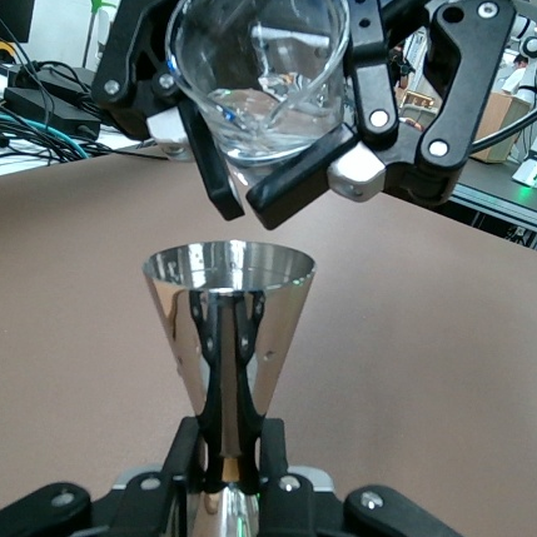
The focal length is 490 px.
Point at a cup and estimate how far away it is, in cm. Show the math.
Pixel: (259, 33)
Edges: (194, 101), (347, 3)
Span in the image = √((347 − 194)² + (101 − 3)²) = 182 px
Actual span ≈ 6.1 cm
Distance from the camera = focal length × actual span / span in the image = 490 × 6.1 / 182 = 16.4 cm
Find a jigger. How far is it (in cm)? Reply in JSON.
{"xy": [228, 298], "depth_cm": 11.5}
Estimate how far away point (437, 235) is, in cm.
95.3
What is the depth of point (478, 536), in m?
0.31
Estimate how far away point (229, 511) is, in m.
0.14
